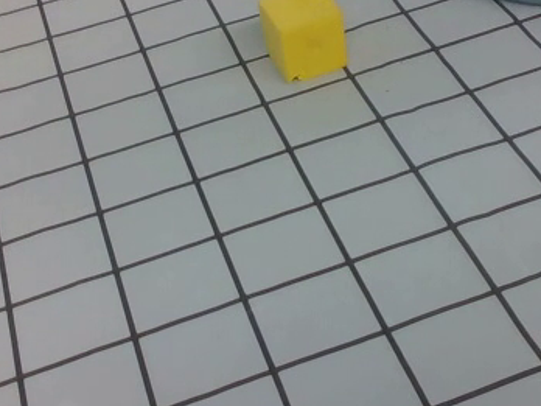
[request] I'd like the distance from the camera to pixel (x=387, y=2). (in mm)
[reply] 539 millimeters
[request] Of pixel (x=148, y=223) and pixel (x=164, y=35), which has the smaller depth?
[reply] pixel (x=148, y=223)
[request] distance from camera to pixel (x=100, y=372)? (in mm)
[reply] 380 millimeters
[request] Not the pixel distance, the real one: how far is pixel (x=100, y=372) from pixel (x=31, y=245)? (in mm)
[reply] 86 millimeters
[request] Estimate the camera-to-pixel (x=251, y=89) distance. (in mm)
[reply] 498 millimeters
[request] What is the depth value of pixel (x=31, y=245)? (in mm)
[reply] 437 millimeters
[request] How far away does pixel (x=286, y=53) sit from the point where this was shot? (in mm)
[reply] 481 millimeters
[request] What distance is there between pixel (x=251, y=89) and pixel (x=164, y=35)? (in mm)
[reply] 78 millimeters
